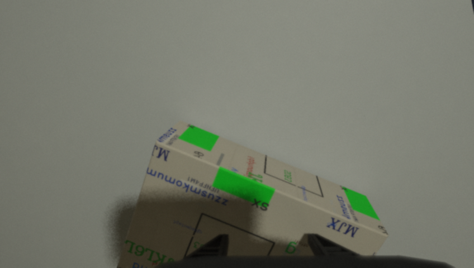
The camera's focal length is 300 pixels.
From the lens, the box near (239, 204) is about 14.3 cm away.
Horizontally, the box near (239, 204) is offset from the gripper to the left.
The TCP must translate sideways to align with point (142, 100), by 7.1 cm left.
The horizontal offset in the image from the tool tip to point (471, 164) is 11.2 cm right.
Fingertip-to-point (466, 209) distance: 12.0 cm.
